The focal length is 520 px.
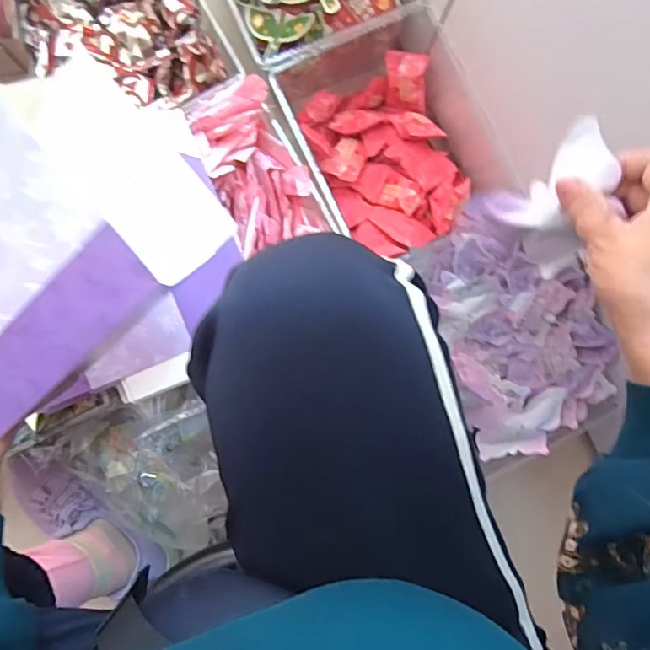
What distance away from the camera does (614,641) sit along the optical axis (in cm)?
32.5

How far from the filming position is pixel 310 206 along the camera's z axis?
603 mm

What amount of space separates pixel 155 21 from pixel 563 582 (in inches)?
24.92

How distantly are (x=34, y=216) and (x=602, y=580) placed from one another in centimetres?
42.0

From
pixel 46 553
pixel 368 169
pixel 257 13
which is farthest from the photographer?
pixel 368 169

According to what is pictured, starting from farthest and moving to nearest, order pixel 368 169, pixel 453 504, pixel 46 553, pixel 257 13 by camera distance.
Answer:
1. pixel 368 169
2. pixel 257 13
3. pixel 46 553
4. pixel 453 504

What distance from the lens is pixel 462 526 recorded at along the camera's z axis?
12.99 inches

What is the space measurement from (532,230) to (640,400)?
135mm

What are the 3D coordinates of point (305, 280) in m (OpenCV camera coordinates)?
(-0.011, -0.025, 0.298)

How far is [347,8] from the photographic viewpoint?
609mm

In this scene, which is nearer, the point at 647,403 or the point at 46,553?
the point at 647,403

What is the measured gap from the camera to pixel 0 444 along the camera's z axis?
0.36m

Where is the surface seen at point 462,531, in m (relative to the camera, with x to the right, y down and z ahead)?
(0.087, 0.130, 0.331)

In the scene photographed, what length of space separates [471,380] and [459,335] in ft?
0.17

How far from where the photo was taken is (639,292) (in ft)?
1.01

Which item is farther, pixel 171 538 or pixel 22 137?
pixel 171 538

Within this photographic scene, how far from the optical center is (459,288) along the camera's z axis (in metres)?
0.55

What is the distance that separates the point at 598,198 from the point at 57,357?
35.2 cm

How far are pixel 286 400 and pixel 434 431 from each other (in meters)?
0.09

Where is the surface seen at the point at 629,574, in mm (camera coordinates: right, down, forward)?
(192, 158, 332)

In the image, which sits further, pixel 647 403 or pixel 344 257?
pixel 647 403

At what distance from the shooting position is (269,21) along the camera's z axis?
0.61 metres

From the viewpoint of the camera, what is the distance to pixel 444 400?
0.30m
